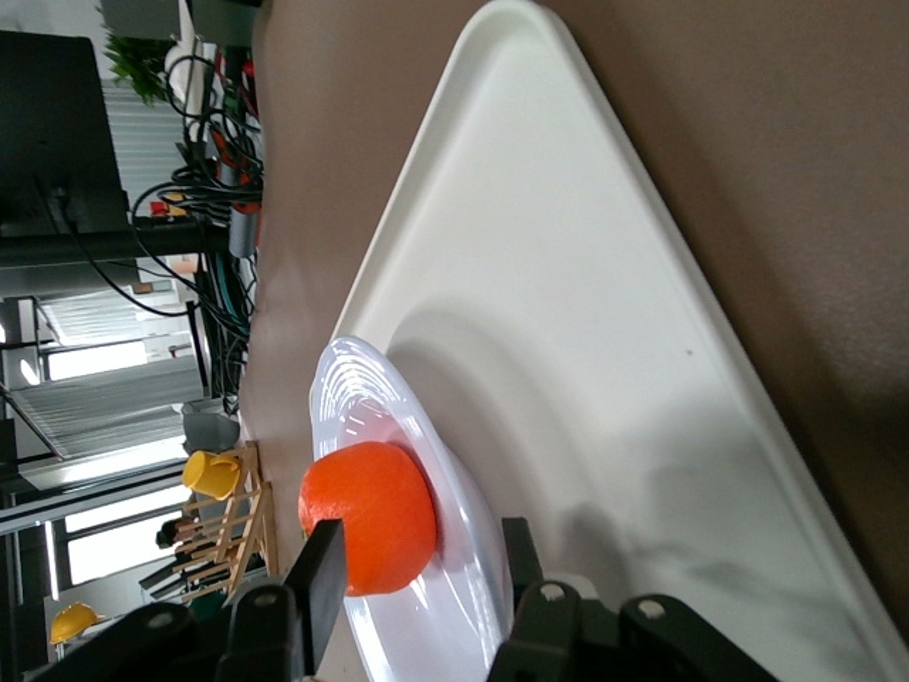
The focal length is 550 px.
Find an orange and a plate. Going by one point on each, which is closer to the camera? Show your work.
Orange: at (371, 486), depth ≈ 21.1 cm
Plate: at (441, 628), depth ≈ 25.4 cm
Depths: 21.1 < 25.4
Closer to the camera: orange
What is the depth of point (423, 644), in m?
0.273
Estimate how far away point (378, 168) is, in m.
0.283
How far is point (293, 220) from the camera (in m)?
0.464
